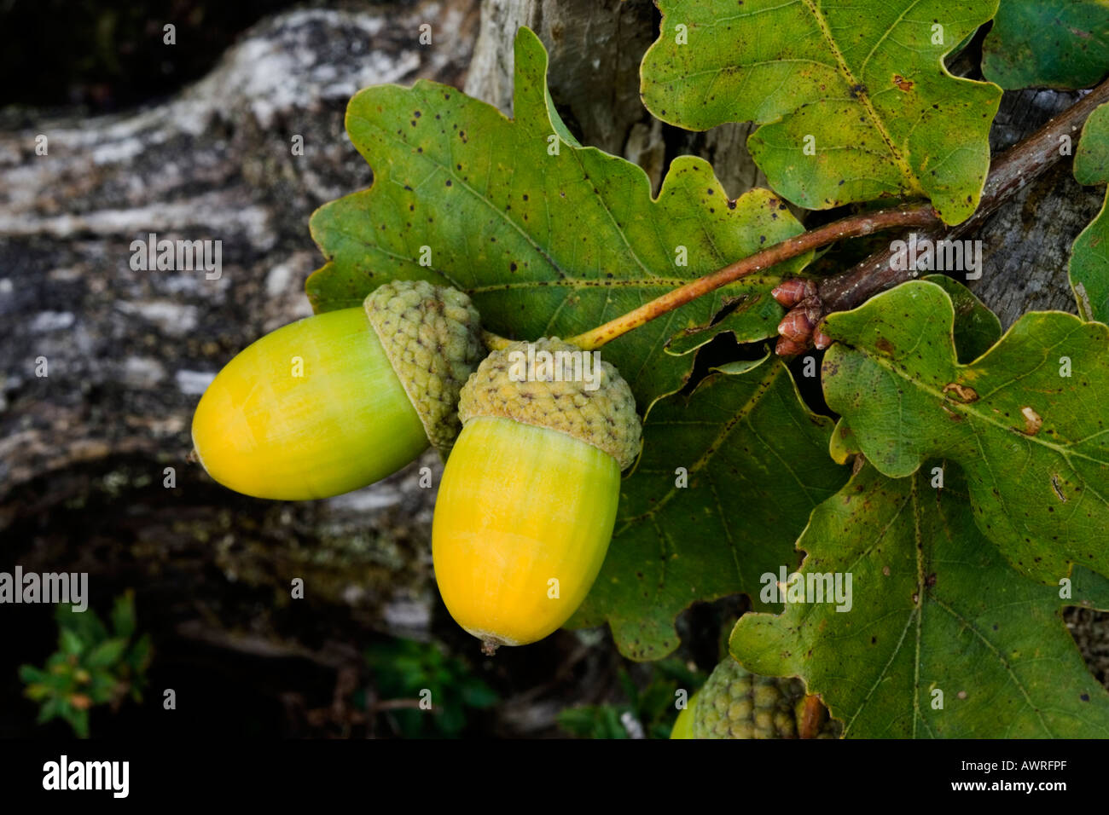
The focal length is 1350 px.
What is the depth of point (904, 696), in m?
0.143
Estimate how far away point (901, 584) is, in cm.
14.3
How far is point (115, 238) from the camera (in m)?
0.218
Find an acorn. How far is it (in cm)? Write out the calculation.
Position in the image: (531, 489)
Edges: (489, 653), (566, 343)
Apparent size = sqrt((566 - 489)^2 + (653 - 343)^2) = 319 px
Physical size: about 3.1 cm
Depth = focal length * physical size / apparent size = 1350 * 3.1 / 319 = 13.1 cm
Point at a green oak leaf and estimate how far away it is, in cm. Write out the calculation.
Position in the image: (542, 224)
Edges: (325, 206), (795, 273)
Apparent size = sqrt((795 - 325)^2 + (273 - 206)^2) = 475 px
Physical size: about 5.2 cm
Depth = focal length * physical size / apparent size = 1350 * 5.2 / 475 = 14.8 cm
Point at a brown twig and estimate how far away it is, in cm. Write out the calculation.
Position in the image: (757, 264)
Edges: (568, 340), (927, 204)
Apparent size = sqrt((927 - 568)^2 + (340 - 204)^2) = 384 px
Physical size: about 3.9 cm
Depth = focal length * physical size / apparent size = 1350 * 3.9 / 384 = 13.7 cm
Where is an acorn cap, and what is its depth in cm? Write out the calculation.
Position in the image: (558, 395)
Edges: (478, 371), (640, 424)
Apparent size = sqrt((640 - 478)^2 + (424 - 371)^2) = 170 px
Physical size: about 1.7 cm
Depth = focal length * physical size / apparent size = 1350 * 1.7 / 170 = 13.5 cm
